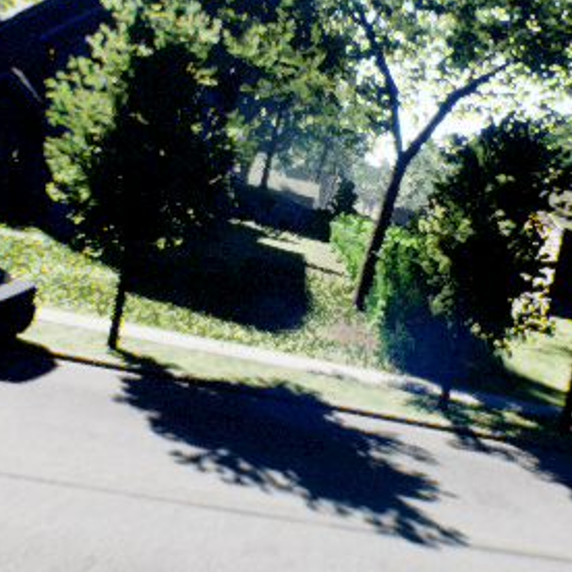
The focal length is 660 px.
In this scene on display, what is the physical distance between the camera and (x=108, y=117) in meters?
12.4

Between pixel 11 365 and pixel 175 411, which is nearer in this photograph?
pixel 175 411

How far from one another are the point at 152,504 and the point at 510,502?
5.39 m

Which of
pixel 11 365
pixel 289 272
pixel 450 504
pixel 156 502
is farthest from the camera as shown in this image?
pixel 289 272

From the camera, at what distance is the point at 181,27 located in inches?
463

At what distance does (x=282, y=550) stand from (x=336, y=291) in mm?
17185

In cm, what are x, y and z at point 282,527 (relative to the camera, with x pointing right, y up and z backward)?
(0, -284, -812)

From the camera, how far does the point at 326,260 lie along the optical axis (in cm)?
3598

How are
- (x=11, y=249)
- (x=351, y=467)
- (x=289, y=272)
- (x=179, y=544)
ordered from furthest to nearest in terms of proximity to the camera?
1. (x=289, y=272)
2. (x=11, y=249)
3. (x=351, y=467)
4. (x=179, y=544)

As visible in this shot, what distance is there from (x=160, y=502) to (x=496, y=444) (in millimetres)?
7215

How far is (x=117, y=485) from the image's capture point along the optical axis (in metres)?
8.42

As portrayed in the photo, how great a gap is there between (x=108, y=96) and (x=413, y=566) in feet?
30.0

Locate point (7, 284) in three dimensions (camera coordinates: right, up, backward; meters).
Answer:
(-5.04, 0.06, -12.65)

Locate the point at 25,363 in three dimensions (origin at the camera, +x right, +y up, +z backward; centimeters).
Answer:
(-457, -134, -1238)

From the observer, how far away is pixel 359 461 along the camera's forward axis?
10625mm

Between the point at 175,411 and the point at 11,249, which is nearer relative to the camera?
the point at 175,411

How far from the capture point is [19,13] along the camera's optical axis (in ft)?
97.2

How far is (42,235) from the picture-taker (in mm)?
24106

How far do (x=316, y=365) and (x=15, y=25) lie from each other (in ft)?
77.5

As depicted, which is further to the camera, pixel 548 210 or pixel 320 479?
pixel 548 210

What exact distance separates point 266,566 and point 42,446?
143 inches

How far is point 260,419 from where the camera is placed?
461 inches

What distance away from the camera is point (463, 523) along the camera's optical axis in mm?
9075
